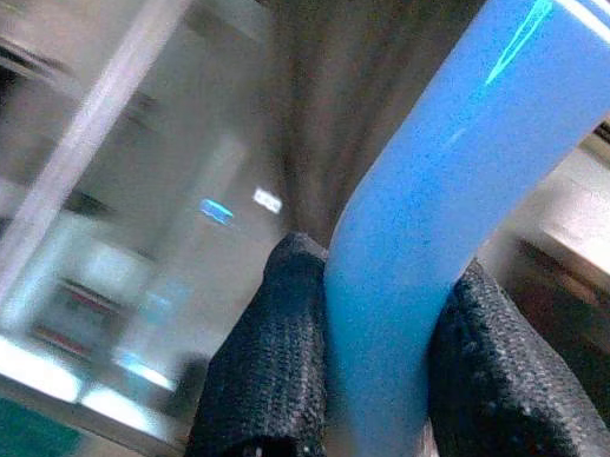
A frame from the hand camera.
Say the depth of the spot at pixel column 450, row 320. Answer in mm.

Roughly 68 millimetres.

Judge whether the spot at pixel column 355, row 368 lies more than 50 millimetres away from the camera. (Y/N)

Y.

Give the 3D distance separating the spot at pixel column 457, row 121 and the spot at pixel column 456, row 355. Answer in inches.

Roughly 1.3 inches.

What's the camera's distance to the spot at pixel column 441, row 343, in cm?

Roughly 6.8 centimetres.

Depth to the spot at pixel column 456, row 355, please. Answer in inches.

Roughly 2.5 inches.

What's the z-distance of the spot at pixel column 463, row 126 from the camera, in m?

Roughly 0.065 metres.

